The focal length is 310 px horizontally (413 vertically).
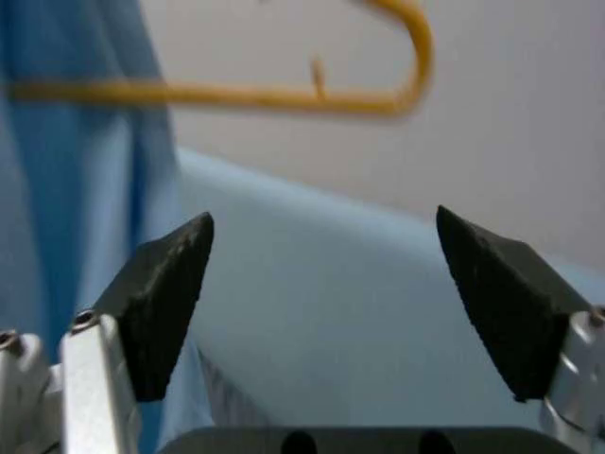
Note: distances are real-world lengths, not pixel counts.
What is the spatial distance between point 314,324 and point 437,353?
0.234m

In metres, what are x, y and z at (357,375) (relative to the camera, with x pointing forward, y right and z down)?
(0.566, 0.109, 0.202)

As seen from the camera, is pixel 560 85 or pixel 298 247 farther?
pixel 298 247

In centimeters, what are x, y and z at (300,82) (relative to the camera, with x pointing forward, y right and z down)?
(69.2, 0.3, -24.6)

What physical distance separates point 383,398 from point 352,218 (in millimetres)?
247

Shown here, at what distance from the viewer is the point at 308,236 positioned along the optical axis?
0.626m

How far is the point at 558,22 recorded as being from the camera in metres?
0.459

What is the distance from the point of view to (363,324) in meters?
0.558

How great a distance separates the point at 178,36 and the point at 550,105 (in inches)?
35.73

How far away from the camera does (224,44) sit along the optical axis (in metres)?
0.803

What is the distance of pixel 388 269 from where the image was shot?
20.87 inches

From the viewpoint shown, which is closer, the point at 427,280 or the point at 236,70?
the point at 427,280

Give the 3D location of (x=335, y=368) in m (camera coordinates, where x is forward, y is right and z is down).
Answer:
(0.597, 0.070, 0.204)

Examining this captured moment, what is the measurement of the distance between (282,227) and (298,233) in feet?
0.141

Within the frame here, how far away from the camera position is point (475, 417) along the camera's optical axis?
0.458 metres

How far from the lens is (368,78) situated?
24.30 inches

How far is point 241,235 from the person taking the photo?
0.728m

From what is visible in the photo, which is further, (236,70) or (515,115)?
(236,70)

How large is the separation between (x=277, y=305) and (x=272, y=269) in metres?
0.062

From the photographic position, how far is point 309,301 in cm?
62.8

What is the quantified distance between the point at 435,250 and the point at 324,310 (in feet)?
0.739
